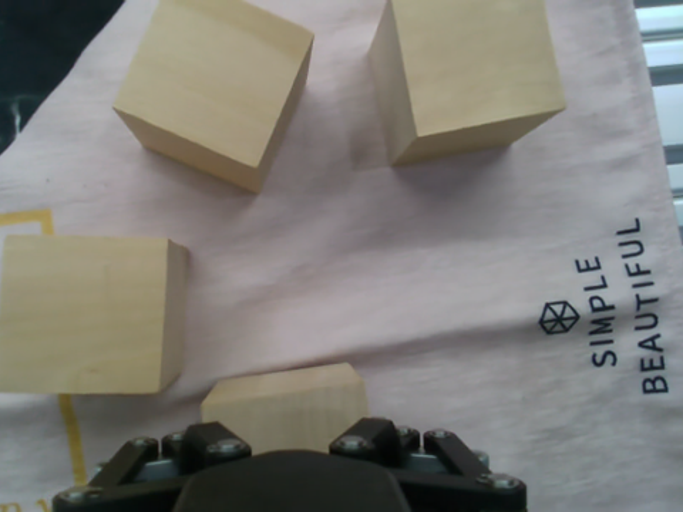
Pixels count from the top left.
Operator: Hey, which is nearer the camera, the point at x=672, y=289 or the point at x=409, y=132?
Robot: the point at x=409, y=132
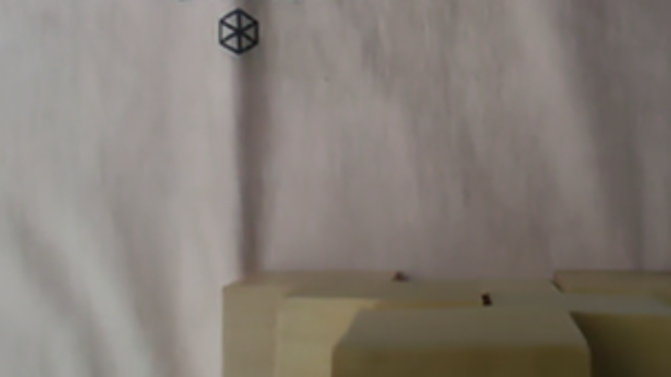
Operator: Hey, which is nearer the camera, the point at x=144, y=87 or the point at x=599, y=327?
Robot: the point at x=599, y=327
